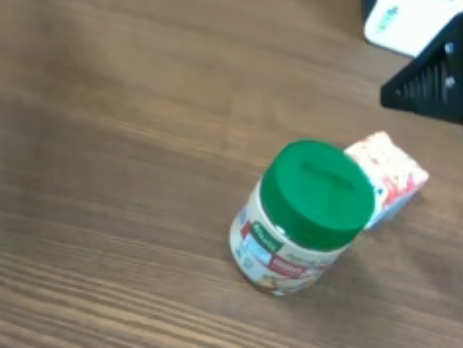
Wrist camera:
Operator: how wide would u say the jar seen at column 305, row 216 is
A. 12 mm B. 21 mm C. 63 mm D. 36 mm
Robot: C.
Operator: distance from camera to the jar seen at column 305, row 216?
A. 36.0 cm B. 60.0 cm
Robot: A.
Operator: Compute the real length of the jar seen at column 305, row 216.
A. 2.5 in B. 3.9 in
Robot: B.
